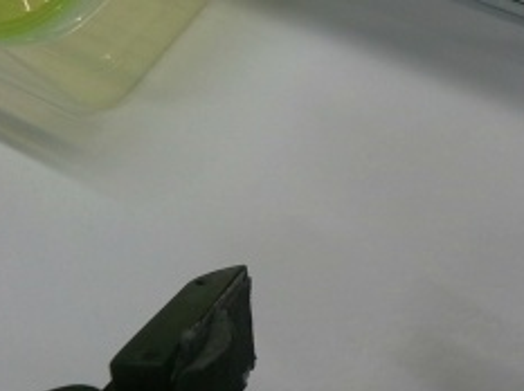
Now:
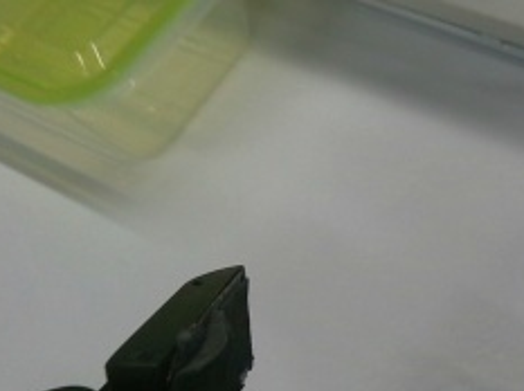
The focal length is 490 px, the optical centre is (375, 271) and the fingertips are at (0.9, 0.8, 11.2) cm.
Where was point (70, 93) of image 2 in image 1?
[7, 27]
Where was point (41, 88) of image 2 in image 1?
out of view
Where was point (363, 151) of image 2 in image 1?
[344, 110]
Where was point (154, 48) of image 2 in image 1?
out of view
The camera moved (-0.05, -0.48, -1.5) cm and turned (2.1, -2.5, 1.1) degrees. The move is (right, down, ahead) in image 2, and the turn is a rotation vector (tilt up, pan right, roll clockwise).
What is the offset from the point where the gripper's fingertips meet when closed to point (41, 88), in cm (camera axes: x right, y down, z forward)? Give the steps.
Same point in image 1: out of view, so can't triangulate
Depth by eye ~ 16.3 cm
Right of the camera ~ -11.3 cm
Down from the camera ~ -6.1 cm
From the fingertips = (right, down, depth) - fingertips = (-11.3, -6.1, 16.3) - (0.9, 0.8, 11.2) = (-12.2, -6.9, 5.1) cm
Would closing now pinch that exact spot? no
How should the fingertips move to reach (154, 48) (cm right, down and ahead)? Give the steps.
Same point in image 1: out of view, so can't triangulate
Depth by eye ~ 16.9 cm
Right of the camera = (x - centre x) * depth / focal length = (154 - 375) * 16.9 / 490 = -7.6 cm
Down from the camera = (y - centre y) * depth / focal length = (48 - 271) * 16.9 / 490 = -7.7 cm
From the fingertips = (right, down, depth) - fingertips = (-7.6, -7.7, 16.9) - (0.9, 0.8, 11.2) = (-8.5, -8.5, 5.7) cm
Would closing now pinch that exact spot? no
